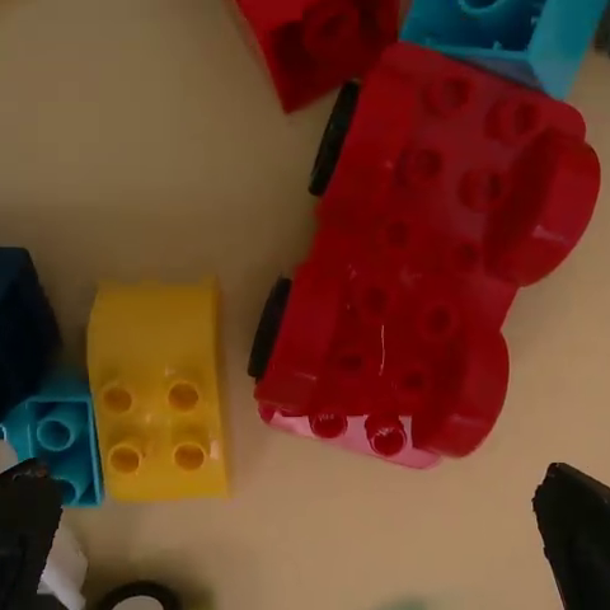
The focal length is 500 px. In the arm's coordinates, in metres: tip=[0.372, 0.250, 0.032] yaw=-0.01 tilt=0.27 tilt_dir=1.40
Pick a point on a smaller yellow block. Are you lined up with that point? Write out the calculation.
Smaller yellow block: at (158, 412)
Spot straight below the gripper: (289, 422)
Gap right in the picture ≈ -0.033 m
Gap up in the picture ≈ 0.003 m
Picture right, in the arm's axes = (cos(yaw), sin(yaw)) = (cos(-0.01), sin(-0.01)) = (1.000, -0.010)
Picture up, in the arm's axes = (-sin(yaw), cos(yaw)) = (0.010, 1.000)
Move = gap right * picture right + gap up * picture up = -0.033 * (1.000, -0.010) + 0.003 * (0.010, 1.000) = (-0.033, 0.003) m
Goal = tip + move = (0.372, 0.250) + (-0.033, 0.003) = (0.339, 0.253) m
Length of the move = sqrt((-0.033)^2 + 0.003^2) = 0.033 m
Lined up (within 0.02 m)? 0.033 >= 0.02, so no
